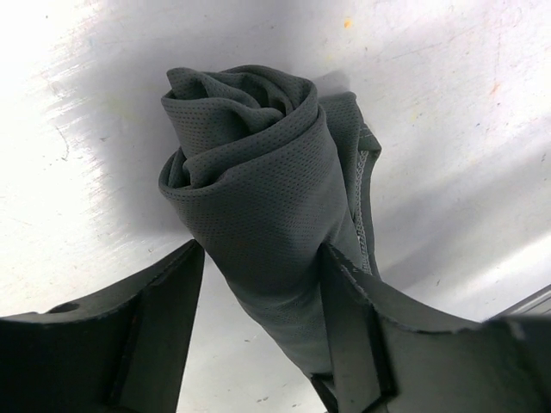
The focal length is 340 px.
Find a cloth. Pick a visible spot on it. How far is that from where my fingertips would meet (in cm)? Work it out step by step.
Where the fingertips would meet: at (260, 248), depth ≈ 14.9 cm
Cloth: at (264, 178), depth ≈ 10.3 cm
Ahead = object depth − fingertip depth = 10.3 − 14.9 = -4.6 cm
Right of the fingertips ≈ 0.3 cm
Down from the fingertips ≈ -2.7 cm
Distance = √(ahead² + right² + down²) = √((-4.6)² + 0.3² + (-2.7)²) = 5.3 cm
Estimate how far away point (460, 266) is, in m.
0.25
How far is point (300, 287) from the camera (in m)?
0.14
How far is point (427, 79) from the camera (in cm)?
15.3
